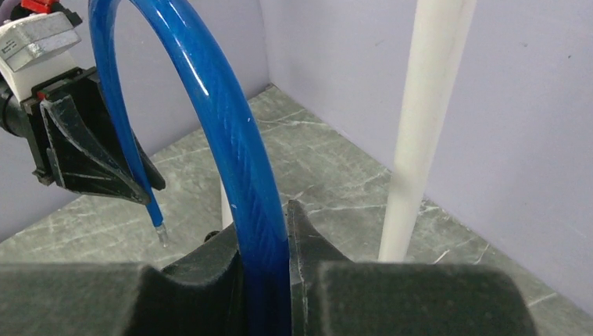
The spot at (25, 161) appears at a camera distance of 56.3 cm.
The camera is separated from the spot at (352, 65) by 54.2 cm.
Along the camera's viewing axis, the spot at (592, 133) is 31.9 cm out.
